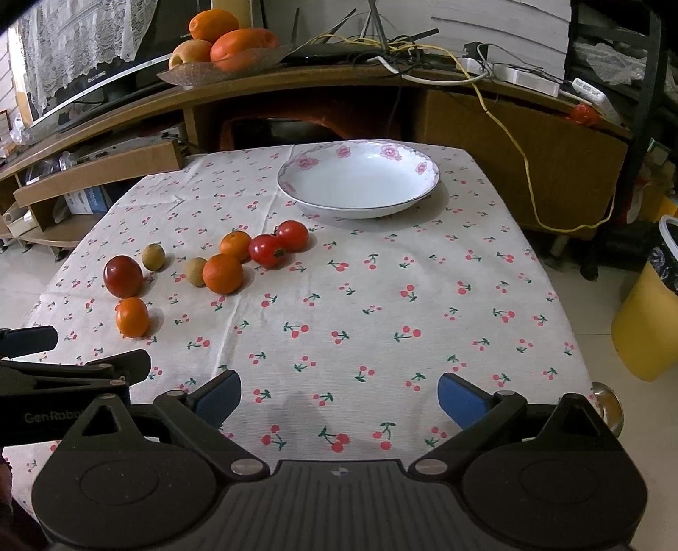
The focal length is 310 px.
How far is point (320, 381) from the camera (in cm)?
20.2
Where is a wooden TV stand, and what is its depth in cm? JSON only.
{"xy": [575, 163], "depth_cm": 43.2}
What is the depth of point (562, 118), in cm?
38.5
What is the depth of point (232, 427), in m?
0.180
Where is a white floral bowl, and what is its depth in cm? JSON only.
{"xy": [356, 179], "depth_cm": 37.4}
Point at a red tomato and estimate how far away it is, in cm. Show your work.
Location: (267, 251)
Edge pixels: (256, 261), (278, 239)
Size in the image = sqrt((278 - 256)**2 + (261 - 239)**2) = 31 px
Real size ~ 2.8 cm
Distance = focal length * real size / size in the image = 310 * 2.8 / 31 = 28.0 cm
